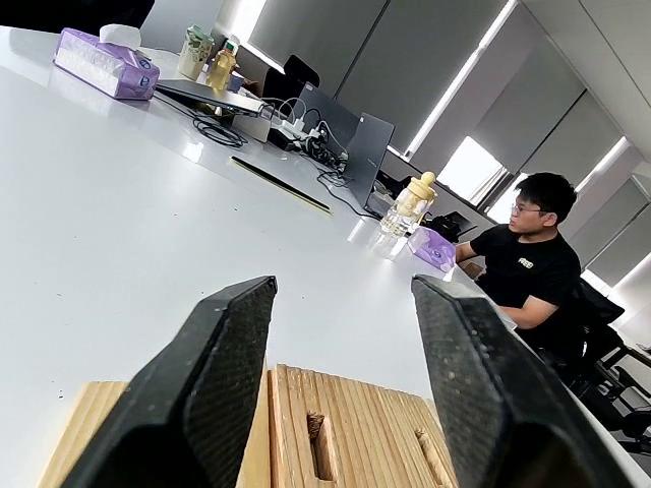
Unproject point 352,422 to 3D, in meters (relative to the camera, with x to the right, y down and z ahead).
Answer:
(0.009, 0.097, 0.189)

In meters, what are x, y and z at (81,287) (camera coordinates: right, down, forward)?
(-0.154, 0.014, 0.186)

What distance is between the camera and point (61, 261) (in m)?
0.193

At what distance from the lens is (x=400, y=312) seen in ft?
1.432

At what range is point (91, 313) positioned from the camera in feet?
0.578

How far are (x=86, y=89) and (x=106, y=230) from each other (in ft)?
1.204

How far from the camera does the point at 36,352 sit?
0.473 ft

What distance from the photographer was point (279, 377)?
0.184 metres

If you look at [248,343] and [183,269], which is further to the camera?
[183,269]

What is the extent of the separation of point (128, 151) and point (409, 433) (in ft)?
1.355

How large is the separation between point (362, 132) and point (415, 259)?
0.492 m

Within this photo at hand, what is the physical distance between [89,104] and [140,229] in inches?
11.47

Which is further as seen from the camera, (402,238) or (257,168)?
(402,238)

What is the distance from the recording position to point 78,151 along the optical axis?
0.302 metres

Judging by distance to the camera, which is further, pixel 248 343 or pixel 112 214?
pixel 112 214

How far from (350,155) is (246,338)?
3.480ft

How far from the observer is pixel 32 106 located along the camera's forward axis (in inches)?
12.67

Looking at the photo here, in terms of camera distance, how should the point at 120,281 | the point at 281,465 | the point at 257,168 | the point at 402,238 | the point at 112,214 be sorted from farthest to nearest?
the point at 402,238, the point at 257,168, the point at 112,214, the point at 120,281, the point at 281,465

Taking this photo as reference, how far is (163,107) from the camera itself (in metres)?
0.595

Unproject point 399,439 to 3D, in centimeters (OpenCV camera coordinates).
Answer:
(4.0, 11.3, 19.9)

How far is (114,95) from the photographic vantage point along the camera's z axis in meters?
0.479

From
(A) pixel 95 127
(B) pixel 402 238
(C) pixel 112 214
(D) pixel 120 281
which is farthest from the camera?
(B) pixel 402 238

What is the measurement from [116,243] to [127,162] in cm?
16.1
